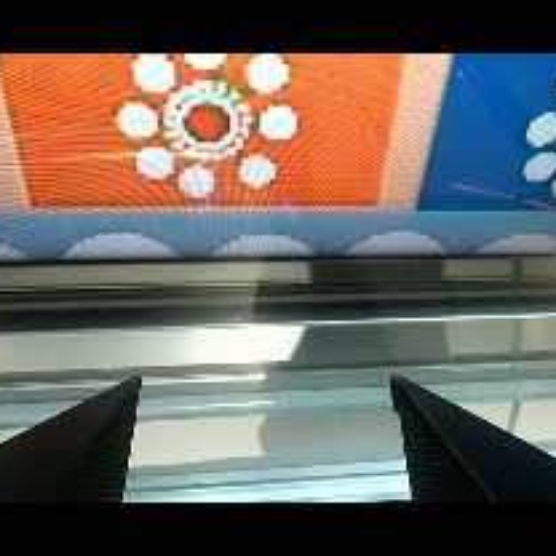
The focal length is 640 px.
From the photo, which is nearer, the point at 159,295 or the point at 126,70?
the point at 126,70

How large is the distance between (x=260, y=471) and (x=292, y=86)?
208 millimetres

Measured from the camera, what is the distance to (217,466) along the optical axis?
333mm

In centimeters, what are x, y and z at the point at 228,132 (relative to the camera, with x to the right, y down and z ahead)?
(-1.7, -5.0, 22.2)

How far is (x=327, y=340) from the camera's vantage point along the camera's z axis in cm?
28.9

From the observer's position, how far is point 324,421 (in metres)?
0.318

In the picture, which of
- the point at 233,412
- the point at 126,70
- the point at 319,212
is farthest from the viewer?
the point at 233,412

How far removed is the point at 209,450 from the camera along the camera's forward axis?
12.77 inches

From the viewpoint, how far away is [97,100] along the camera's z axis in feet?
0.684

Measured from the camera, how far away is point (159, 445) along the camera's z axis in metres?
0.317

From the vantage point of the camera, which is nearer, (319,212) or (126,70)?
(126,70)

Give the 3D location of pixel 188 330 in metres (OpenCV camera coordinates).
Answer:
(-0.039, 0.023, 0.276)

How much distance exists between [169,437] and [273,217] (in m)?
0.132

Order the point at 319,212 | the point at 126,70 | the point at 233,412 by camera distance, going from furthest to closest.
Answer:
the point at 233,412 → the point at 319,212 → the point at 126,70

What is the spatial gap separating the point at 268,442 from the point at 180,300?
101 millimetres

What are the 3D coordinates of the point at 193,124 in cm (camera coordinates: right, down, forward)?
(-2.9, -5.2, 21.8)

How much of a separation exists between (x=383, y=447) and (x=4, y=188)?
0.224 metres

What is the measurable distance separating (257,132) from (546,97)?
0.329 ft

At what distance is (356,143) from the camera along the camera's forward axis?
231 mm

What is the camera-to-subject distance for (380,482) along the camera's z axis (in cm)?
34.2

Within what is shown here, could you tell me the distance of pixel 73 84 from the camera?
0.204 metres

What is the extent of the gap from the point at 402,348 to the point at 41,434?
0.743ft

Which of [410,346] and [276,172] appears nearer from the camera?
[276,172]
